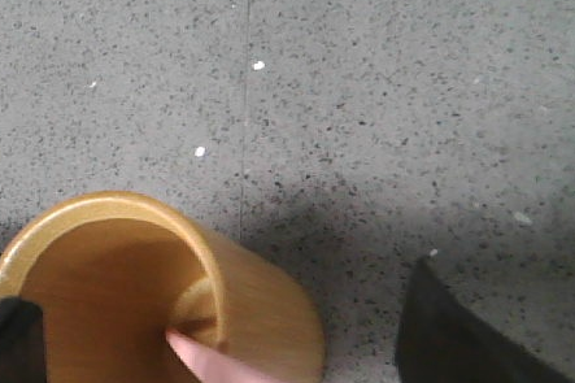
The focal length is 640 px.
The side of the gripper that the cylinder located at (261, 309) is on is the right.
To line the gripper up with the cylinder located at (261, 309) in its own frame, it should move 1.4 cm right and 4.1 cm down.
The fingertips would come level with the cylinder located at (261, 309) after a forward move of 7.1 cm.
